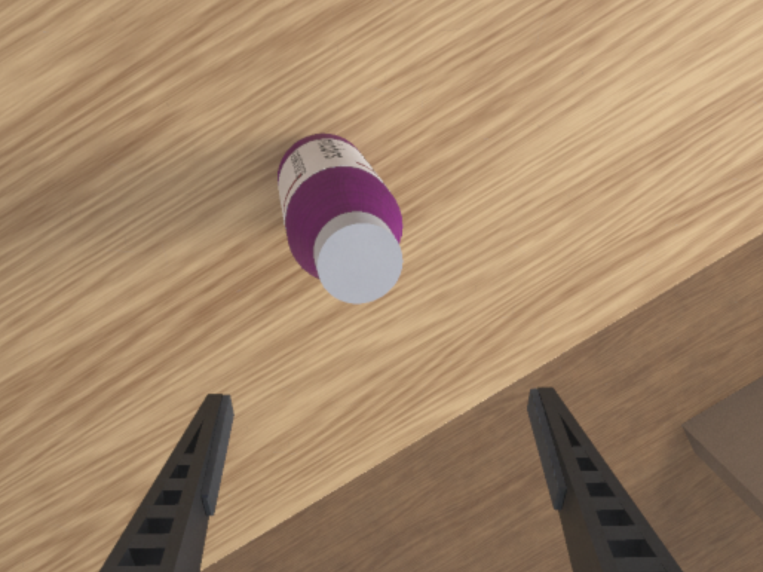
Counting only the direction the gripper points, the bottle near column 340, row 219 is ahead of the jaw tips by 9.4 centimeters.
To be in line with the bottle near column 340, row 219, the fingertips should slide 1.1 centimeters left.
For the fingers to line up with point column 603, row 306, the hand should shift 14.1 centimeters right.
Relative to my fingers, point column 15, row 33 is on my left.
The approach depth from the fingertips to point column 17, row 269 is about 16.2 centimeters.
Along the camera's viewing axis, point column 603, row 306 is 39.1 centimeters out.
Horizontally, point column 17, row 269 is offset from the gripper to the left.
